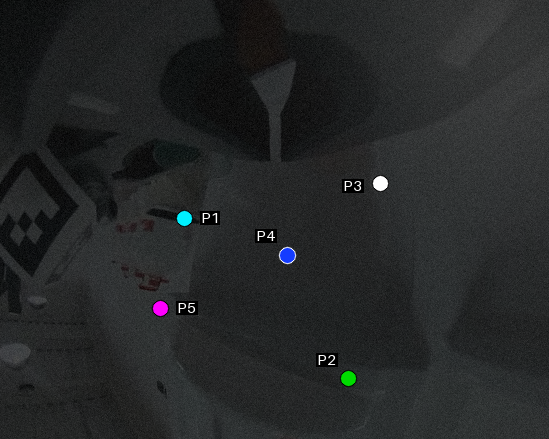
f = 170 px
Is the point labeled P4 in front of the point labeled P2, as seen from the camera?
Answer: Nope
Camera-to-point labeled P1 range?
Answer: 26.6in
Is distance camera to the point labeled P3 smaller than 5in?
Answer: Nope
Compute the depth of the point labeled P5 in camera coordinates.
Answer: 35.6in
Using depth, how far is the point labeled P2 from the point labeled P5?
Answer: 49.5in
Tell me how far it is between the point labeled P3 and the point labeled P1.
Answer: 28.1in
